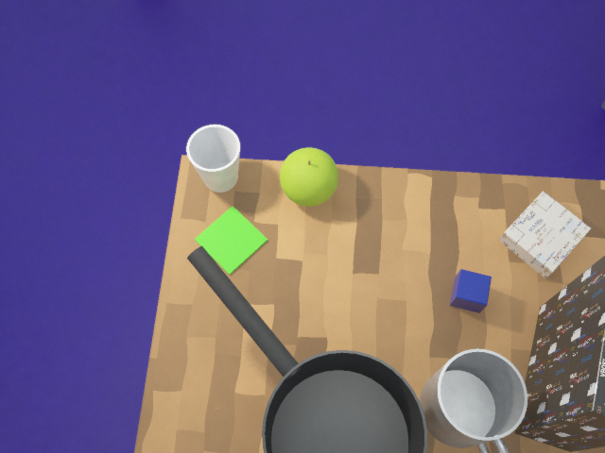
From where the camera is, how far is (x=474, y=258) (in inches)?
33.03

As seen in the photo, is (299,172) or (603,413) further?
(299,172)

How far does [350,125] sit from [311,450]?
4.268 ft

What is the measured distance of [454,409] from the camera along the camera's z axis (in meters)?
0.76

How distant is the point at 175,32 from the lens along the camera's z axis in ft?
6.71

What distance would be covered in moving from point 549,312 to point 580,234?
126mm

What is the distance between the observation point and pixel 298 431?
752 mm

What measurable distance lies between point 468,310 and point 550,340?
111 millimetres

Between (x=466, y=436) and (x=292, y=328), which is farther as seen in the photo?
(x=292, y=328)

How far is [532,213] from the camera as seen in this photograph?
0.83 metres

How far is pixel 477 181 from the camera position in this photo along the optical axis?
2.892 feet

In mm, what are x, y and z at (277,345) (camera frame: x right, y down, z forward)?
(-27, 128, 695)

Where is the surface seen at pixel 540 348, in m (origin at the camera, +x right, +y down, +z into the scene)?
(0.278, 0.143, 0.757)

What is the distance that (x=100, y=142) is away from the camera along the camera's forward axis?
6.204 feet

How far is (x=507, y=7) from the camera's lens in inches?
82.04

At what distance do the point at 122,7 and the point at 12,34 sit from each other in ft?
1.15

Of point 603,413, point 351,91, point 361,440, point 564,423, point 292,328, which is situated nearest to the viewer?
point 603,413

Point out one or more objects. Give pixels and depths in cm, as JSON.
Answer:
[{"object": "tile", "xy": [231, 240], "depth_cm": 84.4}, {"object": "block", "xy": [471, 291], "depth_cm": 78.2}]
